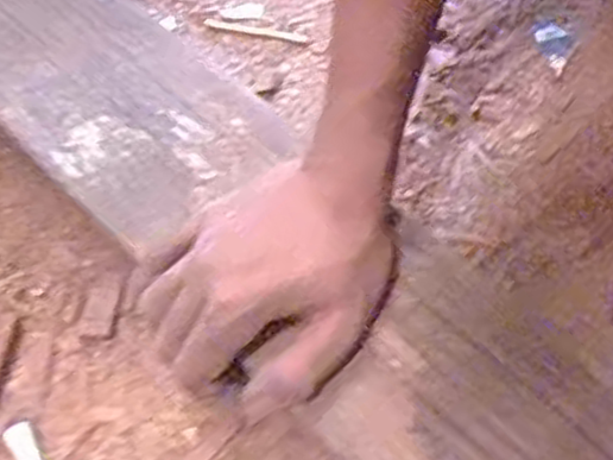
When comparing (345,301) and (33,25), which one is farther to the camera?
(33,25)

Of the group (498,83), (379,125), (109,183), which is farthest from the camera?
(498,83)

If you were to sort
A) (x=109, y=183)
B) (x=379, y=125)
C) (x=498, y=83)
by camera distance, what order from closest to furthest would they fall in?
(x=379, y=125), (x=109, y=183), (x=498, y=83)

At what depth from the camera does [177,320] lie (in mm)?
428

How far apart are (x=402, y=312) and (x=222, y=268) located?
0.295 ft

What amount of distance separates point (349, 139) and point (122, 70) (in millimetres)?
184

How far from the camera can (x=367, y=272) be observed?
0.410 metres

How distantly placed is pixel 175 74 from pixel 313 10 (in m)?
0.150

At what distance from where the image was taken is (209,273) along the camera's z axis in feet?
1.375

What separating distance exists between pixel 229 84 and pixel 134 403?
0.186 meters

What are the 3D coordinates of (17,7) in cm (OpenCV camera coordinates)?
(-18.8, -14.8, 58.8)

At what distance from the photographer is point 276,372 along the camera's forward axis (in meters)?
0.405

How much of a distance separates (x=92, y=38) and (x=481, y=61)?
0.821 ft

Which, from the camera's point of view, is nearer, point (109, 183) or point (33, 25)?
point (109, 183)

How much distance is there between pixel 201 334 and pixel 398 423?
0.098m

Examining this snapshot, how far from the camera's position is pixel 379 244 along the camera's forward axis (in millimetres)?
411

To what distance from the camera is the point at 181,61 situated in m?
0.518

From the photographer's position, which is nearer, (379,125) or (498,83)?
(379,125)

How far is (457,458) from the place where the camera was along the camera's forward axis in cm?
39.3

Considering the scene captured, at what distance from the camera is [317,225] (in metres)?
0.411

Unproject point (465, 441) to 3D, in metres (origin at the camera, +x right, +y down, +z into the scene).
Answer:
(0.073, 0.094, 0.396)

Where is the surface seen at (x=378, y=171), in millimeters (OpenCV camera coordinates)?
(34, -27, 400)

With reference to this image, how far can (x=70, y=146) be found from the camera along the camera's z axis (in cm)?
50.3
